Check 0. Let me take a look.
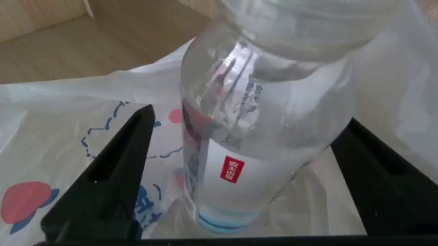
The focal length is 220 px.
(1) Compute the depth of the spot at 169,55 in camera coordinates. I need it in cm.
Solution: 27
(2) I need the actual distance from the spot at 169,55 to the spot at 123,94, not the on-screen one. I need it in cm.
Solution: 8
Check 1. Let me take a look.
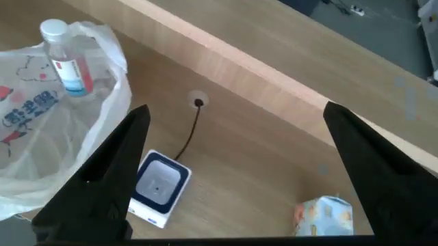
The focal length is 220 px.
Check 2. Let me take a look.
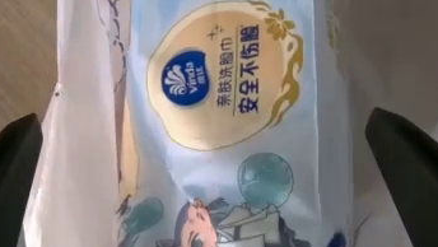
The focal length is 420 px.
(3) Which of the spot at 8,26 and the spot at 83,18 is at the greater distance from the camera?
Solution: spot at 8,26
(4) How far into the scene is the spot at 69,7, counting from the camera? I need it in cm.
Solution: 20
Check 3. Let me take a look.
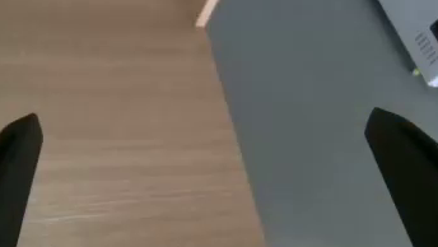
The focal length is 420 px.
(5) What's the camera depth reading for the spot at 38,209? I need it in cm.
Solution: 40
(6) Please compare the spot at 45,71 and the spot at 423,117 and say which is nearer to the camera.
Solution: spot at 45,71
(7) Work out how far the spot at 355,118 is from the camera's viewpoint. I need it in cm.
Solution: 183
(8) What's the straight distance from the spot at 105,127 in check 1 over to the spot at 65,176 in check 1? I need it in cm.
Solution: 11
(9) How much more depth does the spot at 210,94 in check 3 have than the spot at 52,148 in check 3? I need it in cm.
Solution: 14
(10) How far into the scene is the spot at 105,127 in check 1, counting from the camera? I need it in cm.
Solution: 45
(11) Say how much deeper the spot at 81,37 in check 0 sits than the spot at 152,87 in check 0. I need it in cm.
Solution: 5
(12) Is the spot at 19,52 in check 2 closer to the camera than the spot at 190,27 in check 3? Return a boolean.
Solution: true
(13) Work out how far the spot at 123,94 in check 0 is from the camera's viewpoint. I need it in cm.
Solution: 23
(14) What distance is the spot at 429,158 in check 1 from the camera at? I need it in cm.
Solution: 38
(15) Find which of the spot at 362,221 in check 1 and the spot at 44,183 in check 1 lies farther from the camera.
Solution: spot at 362,221 in check 1
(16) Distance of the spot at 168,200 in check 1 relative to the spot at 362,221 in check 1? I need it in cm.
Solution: 47
